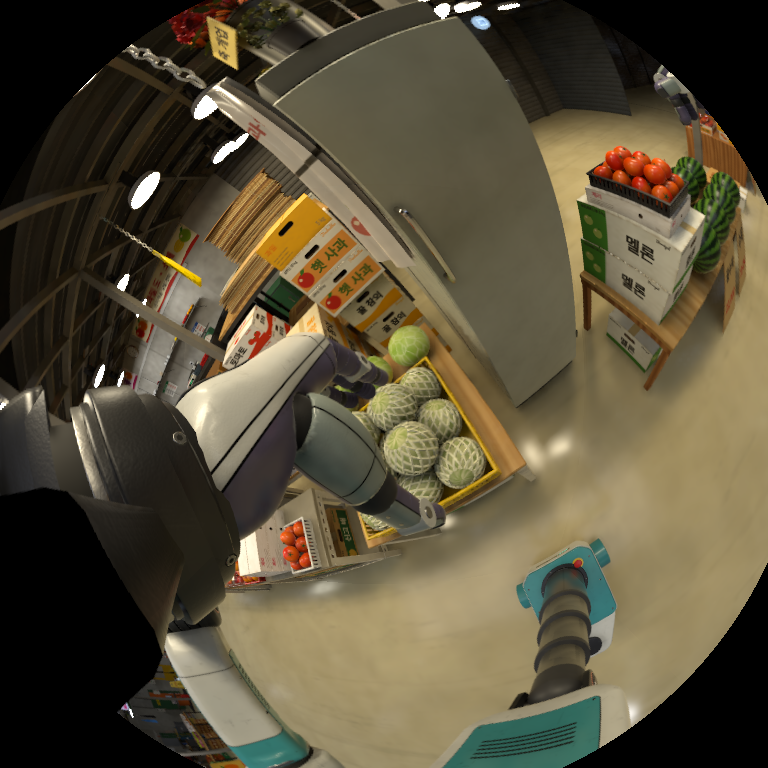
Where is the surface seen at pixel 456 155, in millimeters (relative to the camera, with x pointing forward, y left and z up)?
(346, -143, 451)

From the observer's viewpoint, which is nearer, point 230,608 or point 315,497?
point 315,497

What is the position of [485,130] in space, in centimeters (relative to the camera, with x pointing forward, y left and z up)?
(30.6, -20.8, 51.9)

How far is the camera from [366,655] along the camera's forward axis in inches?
39.94

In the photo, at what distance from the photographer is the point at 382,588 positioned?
4.068 feet

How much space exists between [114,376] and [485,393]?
18.162 ft

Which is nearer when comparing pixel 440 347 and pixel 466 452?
pixel 466 452

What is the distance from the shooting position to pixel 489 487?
676 mm

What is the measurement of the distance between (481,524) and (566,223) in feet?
7.57

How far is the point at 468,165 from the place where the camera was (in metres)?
0.37

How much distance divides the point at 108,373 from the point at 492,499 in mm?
5573

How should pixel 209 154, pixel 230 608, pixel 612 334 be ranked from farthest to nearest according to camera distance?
pixel 230 608 → pixel 209 154 → pixel 612 334

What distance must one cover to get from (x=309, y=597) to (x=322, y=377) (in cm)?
229.3

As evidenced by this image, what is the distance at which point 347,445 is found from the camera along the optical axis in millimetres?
84

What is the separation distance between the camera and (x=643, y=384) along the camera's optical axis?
2.692ft

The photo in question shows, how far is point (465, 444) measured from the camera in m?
0.65

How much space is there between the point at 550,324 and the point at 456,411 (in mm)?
516

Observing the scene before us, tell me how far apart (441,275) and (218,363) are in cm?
253.2

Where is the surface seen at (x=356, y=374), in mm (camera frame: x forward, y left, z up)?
(167, 18, 6)

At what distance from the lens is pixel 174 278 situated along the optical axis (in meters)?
2.94

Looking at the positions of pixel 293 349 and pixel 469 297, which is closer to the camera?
pixel 293 349

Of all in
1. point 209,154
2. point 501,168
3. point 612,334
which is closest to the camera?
point 501,168

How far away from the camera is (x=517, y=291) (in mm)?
647
